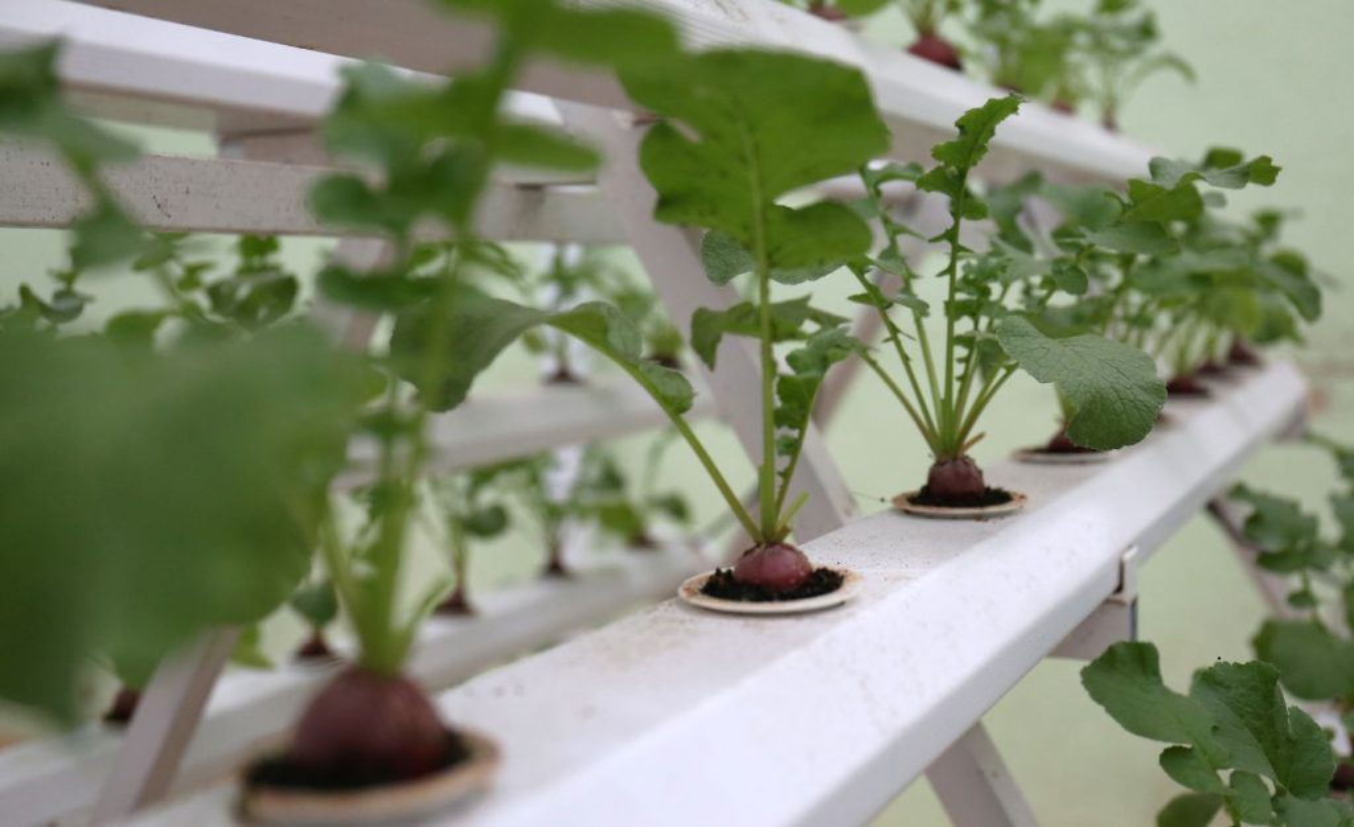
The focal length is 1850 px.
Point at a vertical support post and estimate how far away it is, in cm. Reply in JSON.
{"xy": [698, 292], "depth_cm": 82.0}
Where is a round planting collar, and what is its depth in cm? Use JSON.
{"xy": [768, 605], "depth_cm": 59.9}
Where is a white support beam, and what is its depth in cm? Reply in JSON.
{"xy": [163, 727], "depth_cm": 83.6}
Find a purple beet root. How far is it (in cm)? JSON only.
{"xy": [370, 728], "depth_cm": 44.9}
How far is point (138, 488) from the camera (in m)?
0.390
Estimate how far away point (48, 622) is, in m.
0.389
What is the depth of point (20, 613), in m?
0.390
